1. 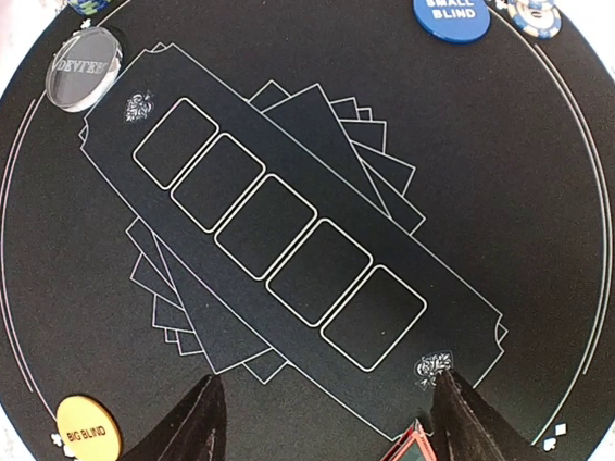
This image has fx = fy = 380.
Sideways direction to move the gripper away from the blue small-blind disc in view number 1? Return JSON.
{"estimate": "left"}

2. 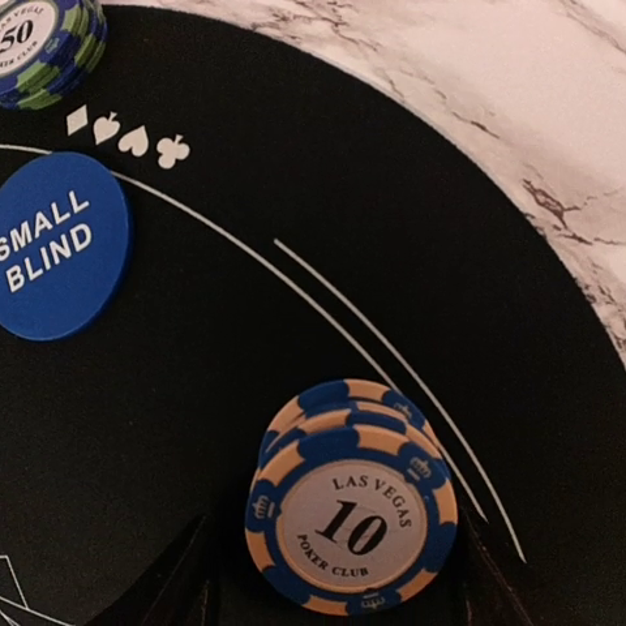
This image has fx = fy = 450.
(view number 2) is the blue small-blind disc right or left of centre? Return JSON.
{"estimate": "left"}

